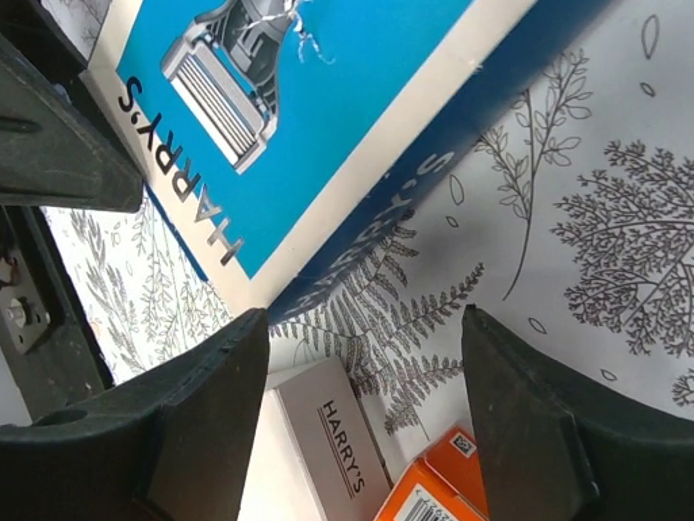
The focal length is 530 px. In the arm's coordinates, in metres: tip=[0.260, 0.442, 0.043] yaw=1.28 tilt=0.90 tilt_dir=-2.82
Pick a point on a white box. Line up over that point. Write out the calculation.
White box: pixel (317, 489)
Spot straight below the gripper: (409, 302)
Error right in the image ≈ -0.013 m
Error up in the image ≈ -0.054 m
Image right, in the arm's axes = (cos(yaw), sin(yaw)) = (cos(1.28), sin(1.28)) = (0.287, 0.958)
Image up, in the arm's axes = (-sin(yaw), cos(yaw)) = (-0.958, 0.287)
Move = error right × image right + error up × image up = -0.013 × (0.287, 0.958) + (-0.054) × (-0.958, 0.287) = (0.048, -0.028) m
New position = tip + move = (0.260, 0.442) + (0.048, -0.028) = (0.308, 0.414) m
Length of the move = √(0.048² + (-0.028)²) = 0.056 m
Lined up before the move (within 0.02 m)? 0.056 ≥ 0.02, so no
